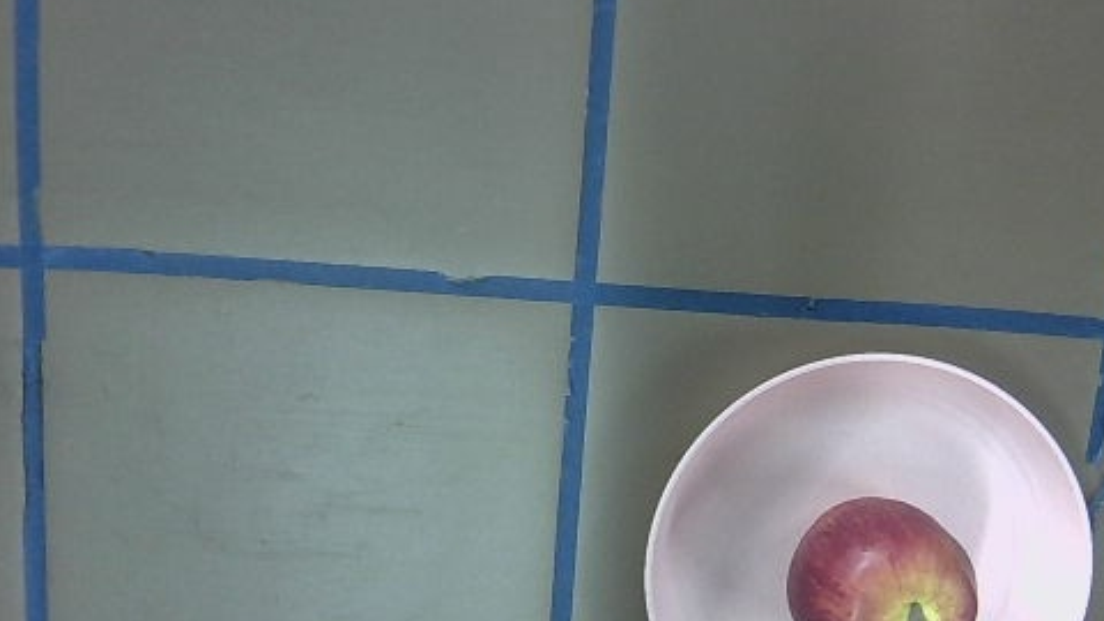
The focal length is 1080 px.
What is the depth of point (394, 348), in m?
0.474
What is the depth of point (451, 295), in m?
0.471
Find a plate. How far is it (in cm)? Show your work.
Pixel: (714, 589)
Endpoints: (645, 570), (1091, 570)
Size in the image = 1091 − 645 = 446 px
Real size ≈ 19.7 cm
Depth = focal length × real size ÷ size in the image = 1080 × 19.7 ÷ 446 = 47.7 cm
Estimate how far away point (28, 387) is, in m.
0.472
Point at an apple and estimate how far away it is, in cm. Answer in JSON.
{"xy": [879, 594], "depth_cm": 42.1}
